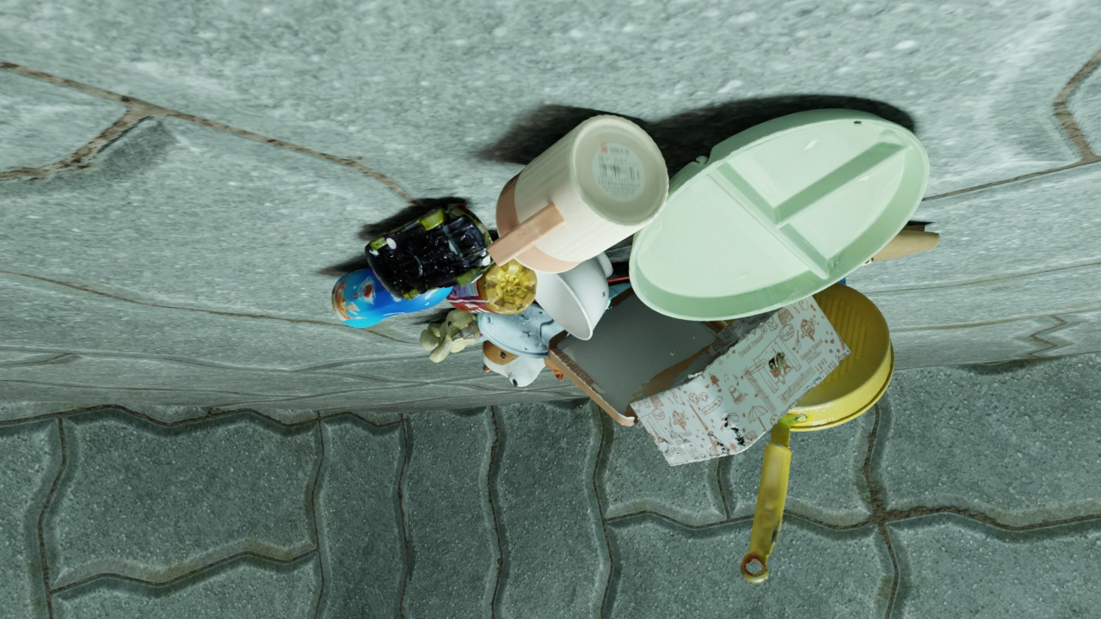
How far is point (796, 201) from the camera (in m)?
0.583
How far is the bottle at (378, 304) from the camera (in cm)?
82.4
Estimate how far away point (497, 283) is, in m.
0.799
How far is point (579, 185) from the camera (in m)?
0.501
